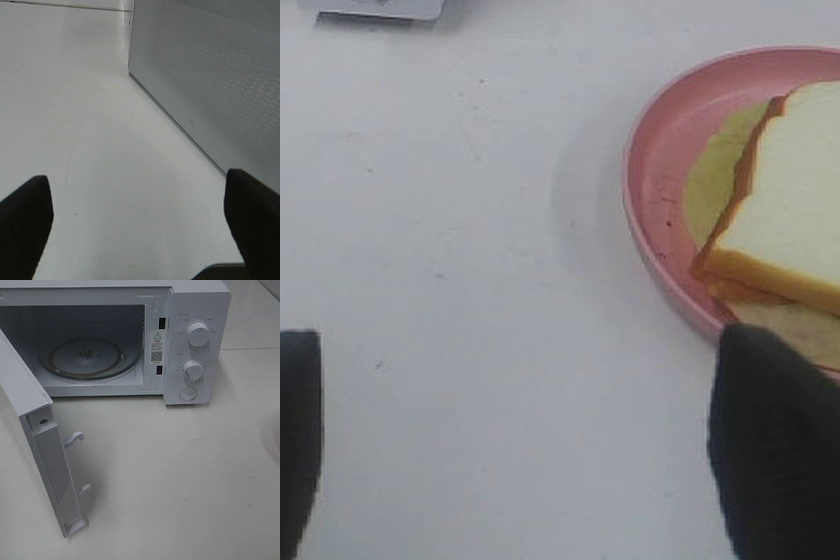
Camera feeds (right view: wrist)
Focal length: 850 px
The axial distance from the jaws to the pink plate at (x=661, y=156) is 33.8 centimeters.
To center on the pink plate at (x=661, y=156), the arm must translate right.
